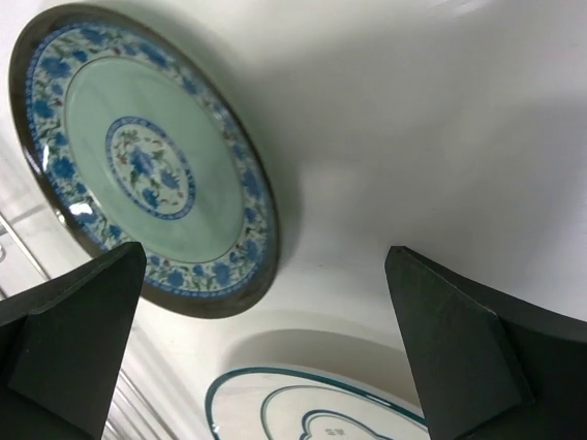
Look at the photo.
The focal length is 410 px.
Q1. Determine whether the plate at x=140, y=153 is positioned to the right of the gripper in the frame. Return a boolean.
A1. false

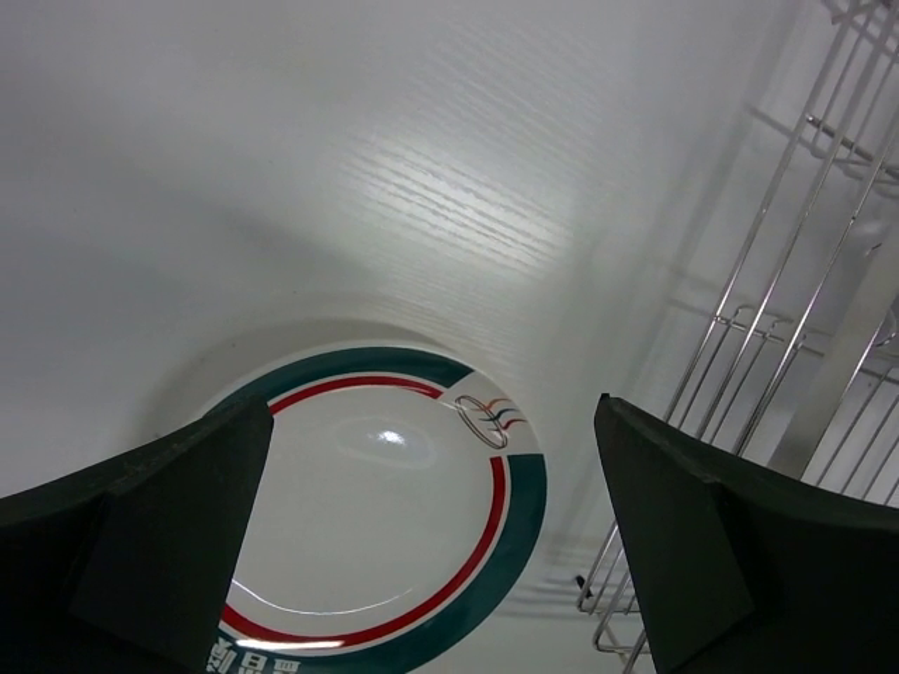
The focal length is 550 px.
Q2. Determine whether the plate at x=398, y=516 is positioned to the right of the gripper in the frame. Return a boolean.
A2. false

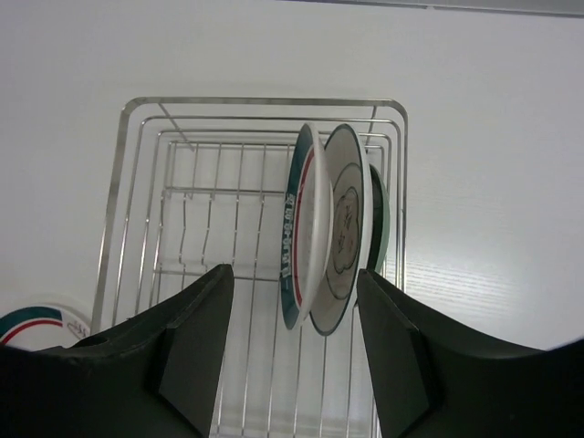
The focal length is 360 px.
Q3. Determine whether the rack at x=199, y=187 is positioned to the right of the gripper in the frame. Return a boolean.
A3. false

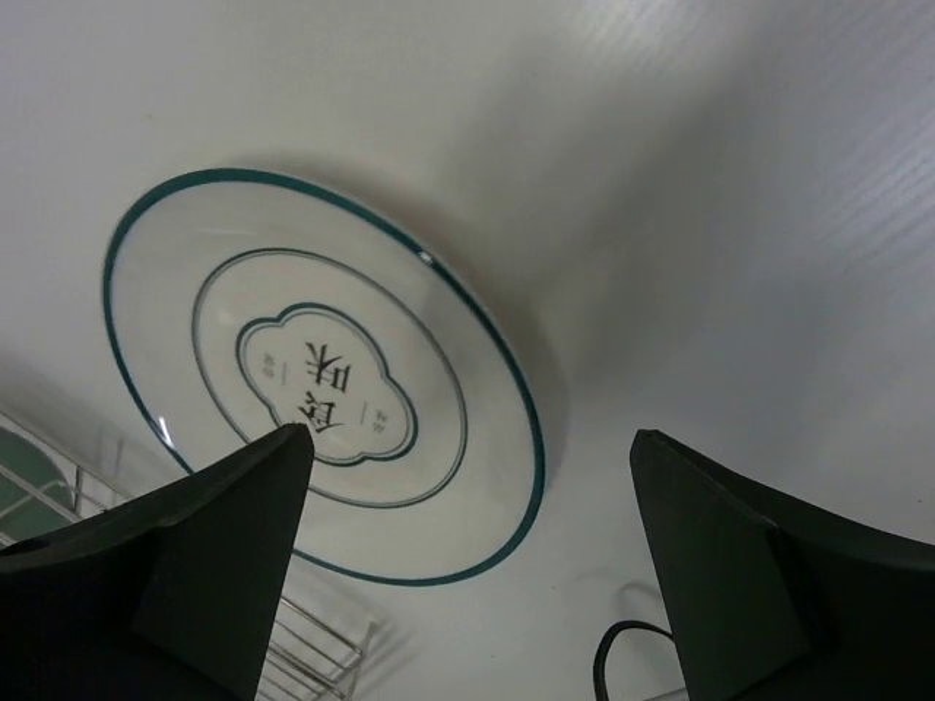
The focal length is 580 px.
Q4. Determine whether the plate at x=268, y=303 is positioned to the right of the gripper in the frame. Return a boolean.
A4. false

